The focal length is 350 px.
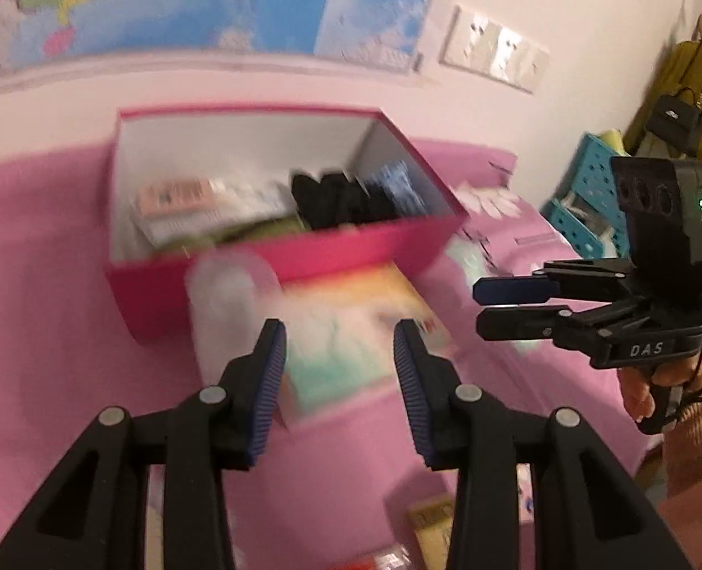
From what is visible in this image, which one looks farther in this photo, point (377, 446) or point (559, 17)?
point (559, 17)

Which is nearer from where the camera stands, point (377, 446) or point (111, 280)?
point (111, 280)

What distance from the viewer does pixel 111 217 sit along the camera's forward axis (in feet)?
0.56

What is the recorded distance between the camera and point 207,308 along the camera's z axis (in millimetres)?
145

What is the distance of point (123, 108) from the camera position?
0.26 m

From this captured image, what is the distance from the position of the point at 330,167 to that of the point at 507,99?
0.35m

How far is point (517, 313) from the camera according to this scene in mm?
163

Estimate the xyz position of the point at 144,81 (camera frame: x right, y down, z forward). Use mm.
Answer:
(-202, -192, 247)

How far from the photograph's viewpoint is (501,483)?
51mm

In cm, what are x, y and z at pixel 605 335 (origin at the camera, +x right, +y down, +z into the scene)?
(11.5, 2.7, 12.4)

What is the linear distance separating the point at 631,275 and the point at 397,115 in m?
0.36

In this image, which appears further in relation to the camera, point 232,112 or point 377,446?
point 232,112

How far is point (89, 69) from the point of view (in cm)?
20.4

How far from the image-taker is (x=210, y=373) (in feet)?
0.57

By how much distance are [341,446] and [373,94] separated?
38.6 cm

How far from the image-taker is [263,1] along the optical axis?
0.24 meters

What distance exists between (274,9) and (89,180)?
257mm
